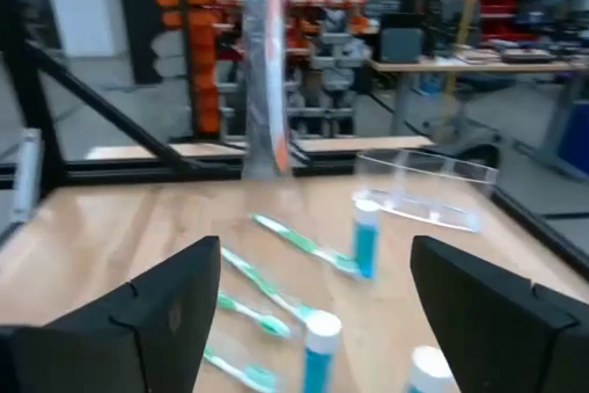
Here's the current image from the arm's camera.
- TCP lateral offset to the white cap at (x=322, y=322): Right 19 mm
- wrist cam up-down from the tool axis to the pale toothbrush at (x=343, y=263): Down 190 mm
- fingertips to the white cap at (x=322, y=322) along approach axis: 118 mm
